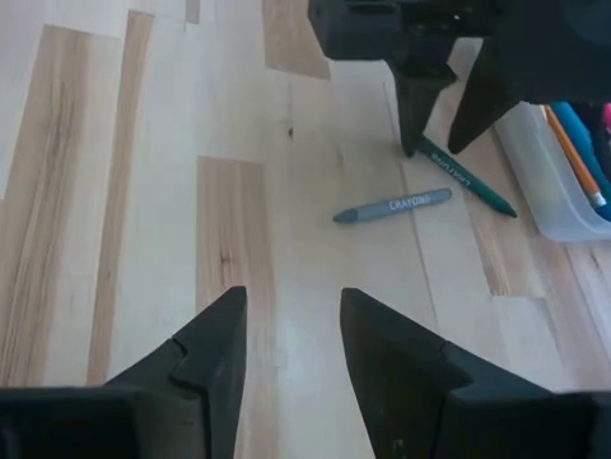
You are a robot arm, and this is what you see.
**For alignment with the grey crayon, what lateral step should the arm take?**
right by 2.8in

**Tell me whether the jaws would still fall short of the grey crayon once pushed 3in along their axis. (yes/no)**
yes

